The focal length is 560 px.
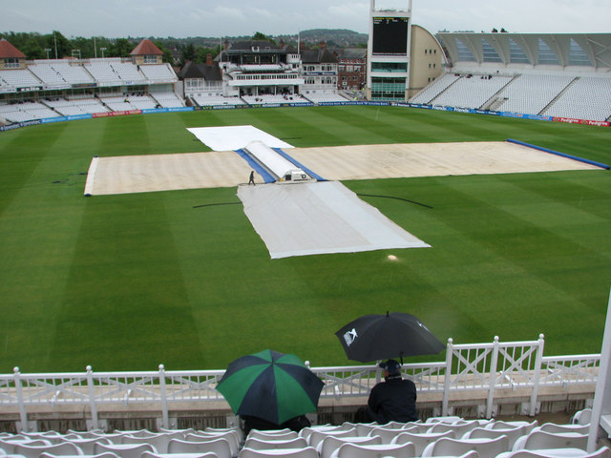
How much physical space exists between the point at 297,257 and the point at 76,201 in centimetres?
1180

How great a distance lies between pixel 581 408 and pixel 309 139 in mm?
31355

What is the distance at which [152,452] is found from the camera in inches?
231

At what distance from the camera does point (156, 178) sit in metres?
27.7

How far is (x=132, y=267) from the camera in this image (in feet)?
53.7

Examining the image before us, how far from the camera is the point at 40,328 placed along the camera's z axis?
12.8 metres

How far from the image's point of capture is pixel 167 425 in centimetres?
856

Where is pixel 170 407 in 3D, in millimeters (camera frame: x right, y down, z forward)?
(-2093, 2774, 8617)

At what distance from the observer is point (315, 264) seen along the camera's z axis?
1647cm

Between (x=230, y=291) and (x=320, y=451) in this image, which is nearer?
(x=320, y=451)

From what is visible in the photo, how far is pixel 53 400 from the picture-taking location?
8.58 meters

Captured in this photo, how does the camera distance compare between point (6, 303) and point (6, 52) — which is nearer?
point (6, 303)

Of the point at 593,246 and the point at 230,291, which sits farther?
the point at 593,246

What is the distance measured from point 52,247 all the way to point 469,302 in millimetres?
13209

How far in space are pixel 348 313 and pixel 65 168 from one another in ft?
75.4

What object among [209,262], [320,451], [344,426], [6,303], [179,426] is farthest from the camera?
[209,262]

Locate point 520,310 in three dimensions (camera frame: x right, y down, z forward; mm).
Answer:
(5217, 1978, 13477)

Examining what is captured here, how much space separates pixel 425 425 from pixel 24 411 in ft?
19.5

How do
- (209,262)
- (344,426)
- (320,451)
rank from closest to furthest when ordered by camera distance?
1. (320,451)
2. (344,426)
3. (209,262)

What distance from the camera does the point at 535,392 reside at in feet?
29.1

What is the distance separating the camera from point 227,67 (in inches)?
2913

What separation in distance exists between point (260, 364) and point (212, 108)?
54.8 meters

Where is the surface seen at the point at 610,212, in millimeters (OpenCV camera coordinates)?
(11904, -652, 21703)
